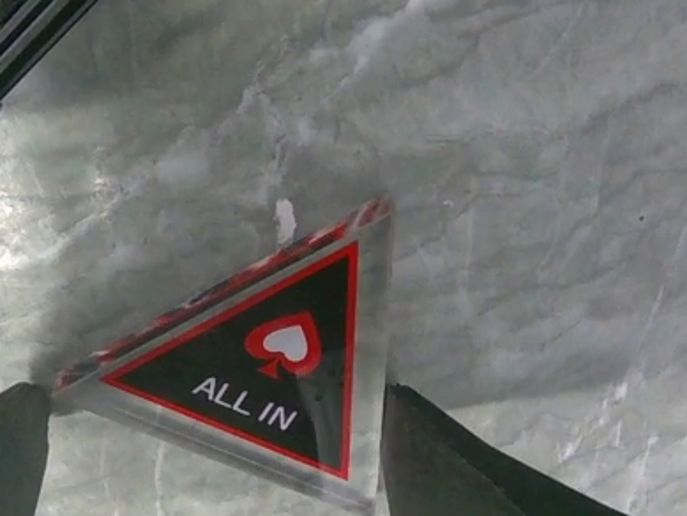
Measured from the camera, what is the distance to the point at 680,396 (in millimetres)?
161

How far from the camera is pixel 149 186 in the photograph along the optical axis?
12.6cm

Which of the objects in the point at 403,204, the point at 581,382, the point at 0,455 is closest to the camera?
the point at 0,455

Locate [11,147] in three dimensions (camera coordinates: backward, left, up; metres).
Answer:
(-0.120, 0.054, 0.018)

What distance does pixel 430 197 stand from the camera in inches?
5.24

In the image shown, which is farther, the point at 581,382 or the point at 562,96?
the point at 581,382

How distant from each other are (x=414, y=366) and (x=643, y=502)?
6.6 centimetres

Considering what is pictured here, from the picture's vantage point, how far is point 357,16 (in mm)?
118

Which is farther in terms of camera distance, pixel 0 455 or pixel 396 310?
pixel 396 310

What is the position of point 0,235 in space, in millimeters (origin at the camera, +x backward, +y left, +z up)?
(-127, 60, 4)

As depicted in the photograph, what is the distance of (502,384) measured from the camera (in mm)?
154

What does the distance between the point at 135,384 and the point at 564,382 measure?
0.276 ft

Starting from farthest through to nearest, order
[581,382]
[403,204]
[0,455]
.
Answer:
[581,382]
[403,204]
[0,455]

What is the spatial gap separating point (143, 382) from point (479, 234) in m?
0.068

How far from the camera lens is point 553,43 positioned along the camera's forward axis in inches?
4.85

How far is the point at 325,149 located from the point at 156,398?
0.195 ft

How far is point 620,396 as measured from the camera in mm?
159

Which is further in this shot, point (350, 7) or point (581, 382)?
point (581, 382)

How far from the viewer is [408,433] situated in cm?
12.3

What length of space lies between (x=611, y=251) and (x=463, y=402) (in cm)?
4.0

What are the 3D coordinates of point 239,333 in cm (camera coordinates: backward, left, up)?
(-14.1, 2.0, -1.4)

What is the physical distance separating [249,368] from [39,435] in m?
0.041

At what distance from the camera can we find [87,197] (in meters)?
0.126
